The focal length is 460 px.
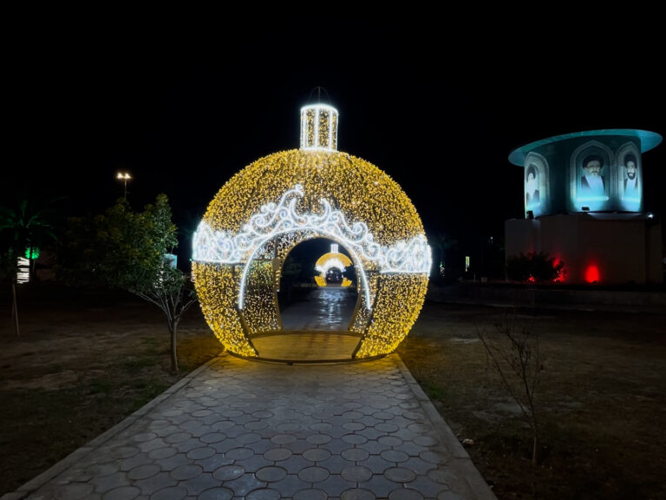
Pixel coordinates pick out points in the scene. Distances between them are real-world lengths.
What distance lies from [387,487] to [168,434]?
2.49 m

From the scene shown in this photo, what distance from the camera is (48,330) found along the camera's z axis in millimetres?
13454

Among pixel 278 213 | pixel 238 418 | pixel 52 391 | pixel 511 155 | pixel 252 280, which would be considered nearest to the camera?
pixel 238 418

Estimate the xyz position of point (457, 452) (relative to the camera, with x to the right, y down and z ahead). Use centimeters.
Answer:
(120, 195, 443)

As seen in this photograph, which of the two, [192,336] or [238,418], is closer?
[238,418]

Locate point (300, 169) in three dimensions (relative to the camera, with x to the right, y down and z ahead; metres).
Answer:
(-0.62, -1.54, 8.89)

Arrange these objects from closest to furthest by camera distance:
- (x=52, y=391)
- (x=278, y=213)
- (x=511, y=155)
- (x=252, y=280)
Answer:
(x=52, y=391) < (x=278, y=213) < (x=252, y=280) < (x=511, y=155)

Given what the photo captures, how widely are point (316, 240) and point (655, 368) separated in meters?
57.5

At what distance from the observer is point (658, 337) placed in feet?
40.2

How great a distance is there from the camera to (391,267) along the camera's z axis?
8.55m

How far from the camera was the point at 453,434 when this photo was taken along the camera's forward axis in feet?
16.1

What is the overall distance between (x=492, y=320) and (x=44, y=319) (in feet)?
50.7

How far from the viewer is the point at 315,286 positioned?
4094 centimetres

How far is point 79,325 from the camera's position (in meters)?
14.7

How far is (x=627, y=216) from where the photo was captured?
32276 mm

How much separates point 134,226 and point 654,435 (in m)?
7.77

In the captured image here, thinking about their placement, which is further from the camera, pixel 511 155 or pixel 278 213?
pixel 511 155

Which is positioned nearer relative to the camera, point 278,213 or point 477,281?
point 278,213

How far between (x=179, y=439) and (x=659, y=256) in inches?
1453

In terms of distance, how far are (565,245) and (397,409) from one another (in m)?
30.1

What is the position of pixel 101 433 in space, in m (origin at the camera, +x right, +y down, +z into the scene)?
(-2.52, 1.99, 5.06)

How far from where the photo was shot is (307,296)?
28.0 meters

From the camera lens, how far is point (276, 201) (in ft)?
28.8
